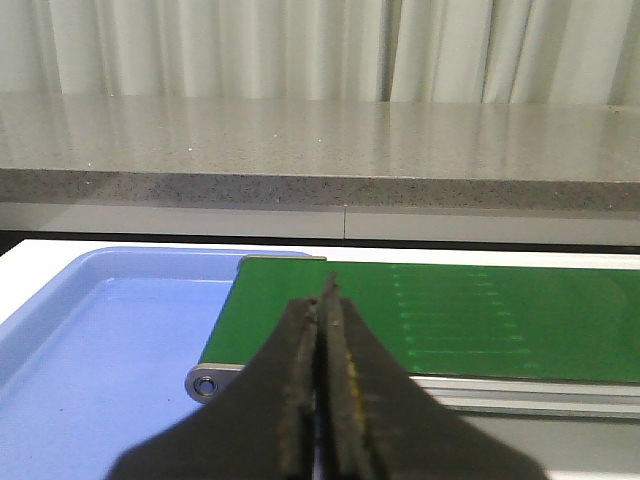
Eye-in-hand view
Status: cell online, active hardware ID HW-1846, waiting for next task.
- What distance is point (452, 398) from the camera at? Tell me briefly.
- Depth: 30.3 centimetres.
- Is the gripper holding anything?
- No, nothing can be seen held in the gripper.
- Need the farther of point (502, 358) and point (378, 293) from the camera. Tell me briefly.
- Point (378, 293), by depth.
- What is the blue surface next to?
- The blue surface is next to a flat green surface with a metal edge.
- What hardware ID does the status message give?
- HW-1846
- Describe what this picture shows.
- A dark, blurry gripper points toward a flat green surface with a metal edge beside a blue tray-like surface, with a speckled grey-brown ledge and pale vertical panels behind.
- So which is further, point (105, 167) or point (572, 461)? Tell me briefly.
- Point (105, 167), by depth.
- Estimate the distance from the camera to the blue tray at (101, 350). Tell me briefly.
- Close to 42.3 centimetres.
